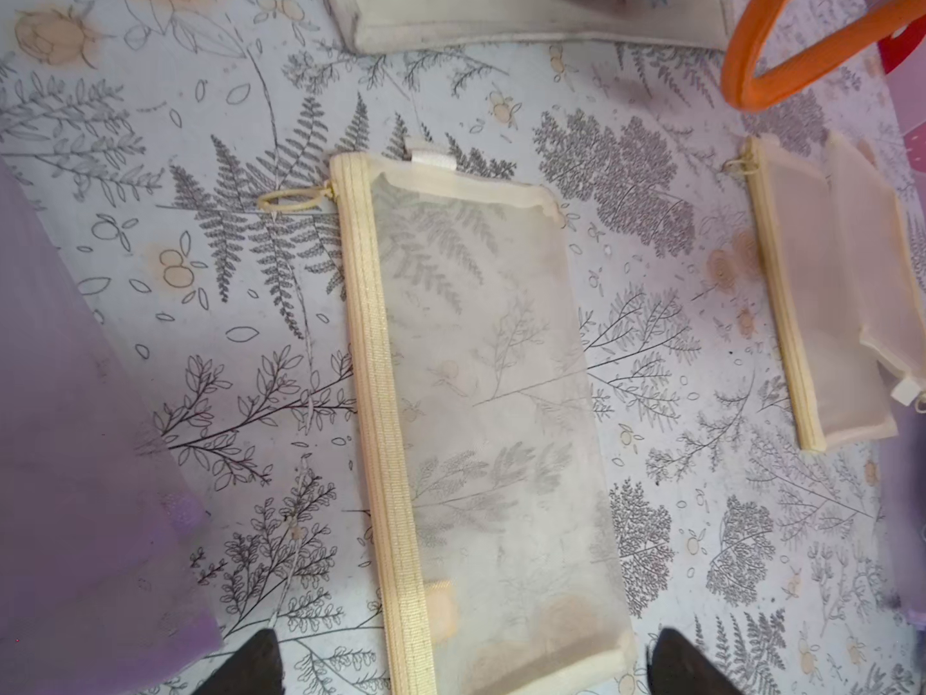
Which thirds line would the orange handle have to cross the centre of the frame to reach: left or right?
left
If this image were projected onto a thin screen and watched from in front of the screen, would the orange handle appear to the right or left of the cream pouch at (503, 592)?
right
